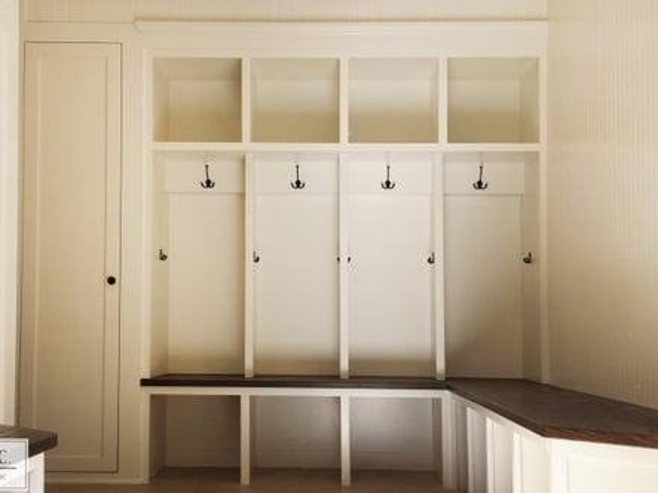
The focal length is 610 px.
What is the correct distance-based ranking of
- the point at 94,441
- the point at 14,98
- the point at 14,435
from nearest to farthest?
the point at 14,435
the point at 14,98
the point at 94,441

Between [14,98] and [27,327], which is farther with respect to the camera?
[27,327]

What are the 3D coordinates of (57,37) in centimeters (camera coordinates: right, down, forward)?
(-152, -117, 335)

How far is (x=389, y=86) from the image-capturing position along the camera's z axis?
3.80 m

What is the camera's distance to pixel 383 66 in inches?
141

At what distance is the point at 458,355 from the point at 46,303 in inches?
94.1

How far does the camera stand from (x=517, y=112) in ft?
12.5

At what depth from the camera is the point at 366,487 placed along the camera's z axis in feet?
10.7

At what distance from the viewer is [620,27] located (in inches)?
107

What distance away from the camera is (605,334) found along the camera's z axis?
2.80 metres

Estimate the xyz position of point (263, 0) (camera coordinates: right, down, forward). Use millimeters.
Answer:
(-372, -1391, 3461)

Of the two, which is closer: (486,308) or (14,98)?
(14,98)

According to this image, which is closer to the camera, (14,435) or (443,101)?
(14,435)

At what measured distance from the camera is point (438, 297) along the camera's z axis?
3.41m

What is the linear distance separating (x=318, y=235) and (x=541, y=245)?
126 centimetres

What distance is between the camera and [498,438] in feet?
8.91

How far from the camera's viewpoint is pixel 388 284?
3.74 m

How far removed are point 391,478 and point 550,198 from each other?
1.77 metres

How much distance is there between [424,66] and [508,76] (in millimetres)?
552

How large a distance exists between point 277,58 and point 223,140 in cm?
63

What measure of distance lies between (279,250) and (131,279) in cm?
90

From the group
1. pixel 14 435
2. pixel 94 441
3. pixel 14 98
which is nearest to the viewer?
pixel 14 435

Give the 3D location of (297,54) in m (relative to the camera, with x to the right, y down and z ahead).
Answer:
(-0.18, -1.07, 3.42)
